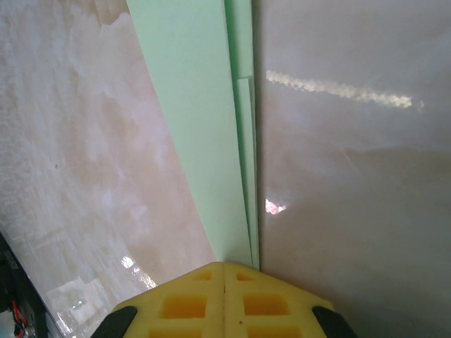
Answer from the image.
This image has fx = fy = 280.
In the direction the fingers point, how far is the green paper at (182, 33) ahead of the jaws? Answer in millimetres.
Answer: For the fingertips to be even with the green paper at (182, 33), the arm must advance 20 mm.
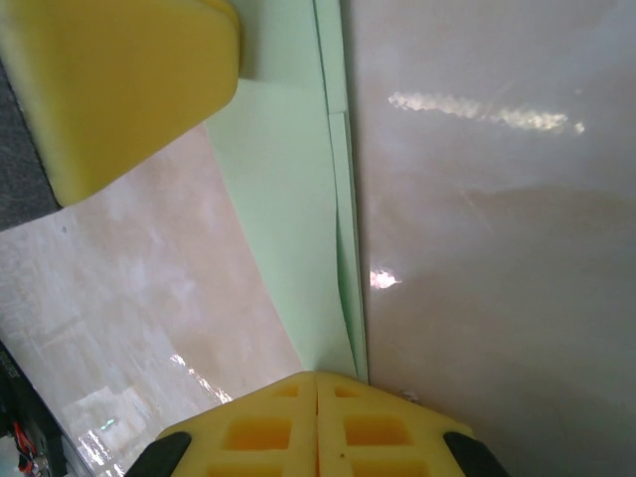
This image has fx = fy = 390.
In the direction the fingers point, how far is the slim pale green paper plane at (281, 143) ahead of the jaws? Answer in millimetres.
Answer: For the fingertips to be even with the slim pale green paper plane at (281, 143), the arm must advance 14 mm.
